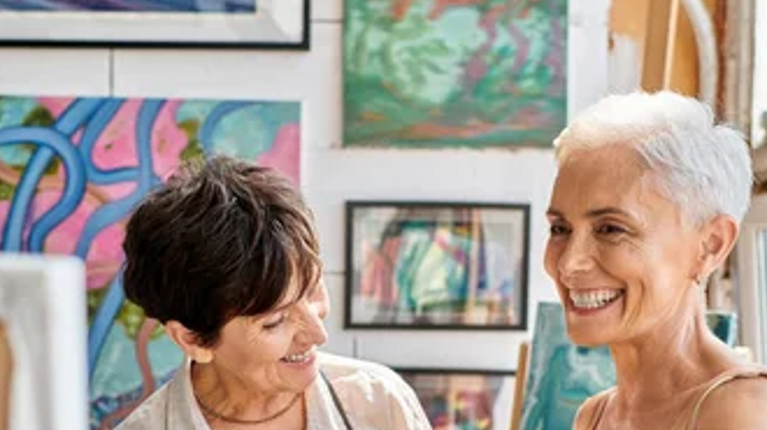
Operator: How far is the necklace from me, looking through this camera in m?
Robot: 2.30
